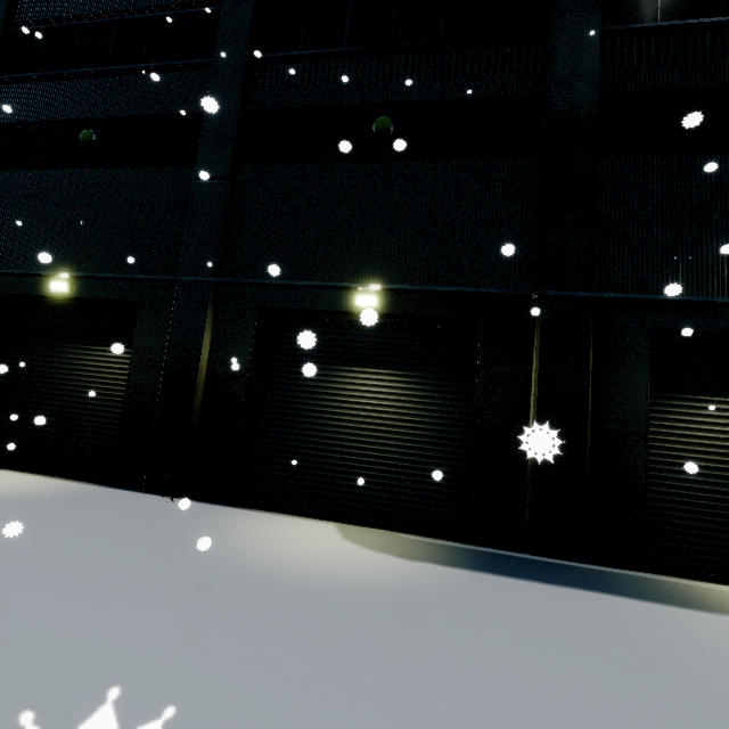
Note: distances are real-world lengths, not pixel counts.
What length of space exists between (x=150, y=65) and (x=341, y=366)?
31.9 feet

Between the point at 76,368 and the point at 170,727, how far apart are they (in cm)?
943

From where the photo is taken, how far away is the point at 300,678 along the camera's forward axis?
310cm

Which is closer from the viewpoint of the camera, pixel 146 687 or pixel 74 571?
pixel 146 687

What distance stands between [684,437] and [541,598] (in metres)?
4.47

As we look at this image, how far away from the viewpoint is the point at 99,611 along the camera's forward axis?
12.3ft

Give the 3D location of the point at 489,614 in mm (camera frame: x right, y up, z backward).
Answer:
(1517, -3041, -4434)

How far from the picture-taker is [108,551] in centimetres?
507

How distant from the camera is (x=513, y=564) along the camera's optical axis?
6.06 m

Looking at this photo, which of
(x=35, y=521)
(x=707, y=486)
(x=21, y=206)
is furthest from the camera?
(x=21, y=206)

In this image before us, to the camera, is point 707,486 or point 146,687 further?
point 707,486

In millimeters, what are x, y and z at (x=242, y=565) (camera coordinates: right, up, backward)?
(-1701, -2792, -5062)

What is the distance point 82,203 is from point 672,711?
1399 cm

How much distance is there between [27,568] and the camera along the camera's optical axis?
14.5 ft

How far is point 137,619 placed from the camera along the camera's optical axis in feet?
12.0

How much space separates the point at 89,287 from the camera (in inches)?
363

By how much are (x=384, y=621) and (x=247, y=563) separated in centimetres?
217

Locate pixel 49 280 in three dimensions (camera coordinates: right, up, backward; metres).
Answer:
(-8.17, 2.17, -9.45)

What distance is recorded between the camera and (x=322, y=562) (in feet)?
17.8

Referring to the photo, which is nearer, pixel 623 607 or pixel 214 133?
pixel 623 607

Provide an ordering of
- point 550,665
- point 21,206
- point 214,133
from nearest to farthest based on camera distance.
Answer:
point 550,665 < point 214,133 < point 21,206

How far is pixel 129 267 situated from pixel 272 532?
7365 mm

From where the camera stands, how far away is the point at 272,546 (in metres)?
5.82
